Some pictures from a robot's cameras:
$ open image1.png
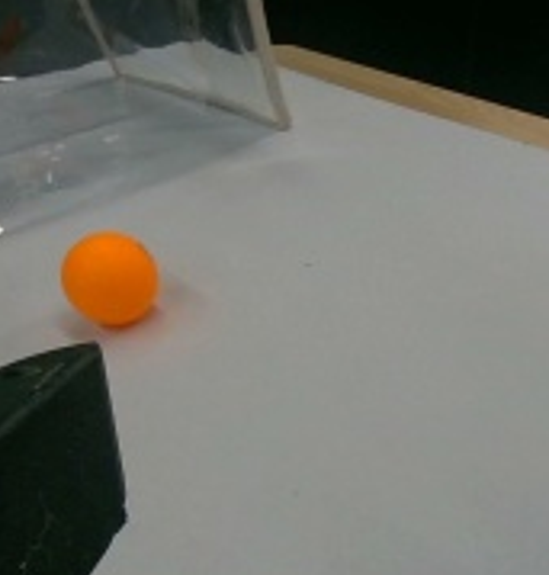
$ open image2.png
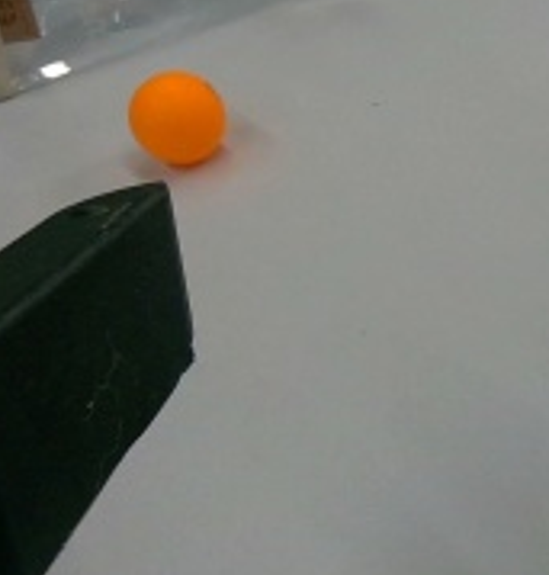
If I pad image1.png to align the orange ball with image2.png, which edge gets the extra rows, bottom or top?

bottom

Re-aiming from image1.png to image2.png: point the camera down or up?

down

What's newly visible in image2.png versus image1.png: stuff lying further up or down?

down

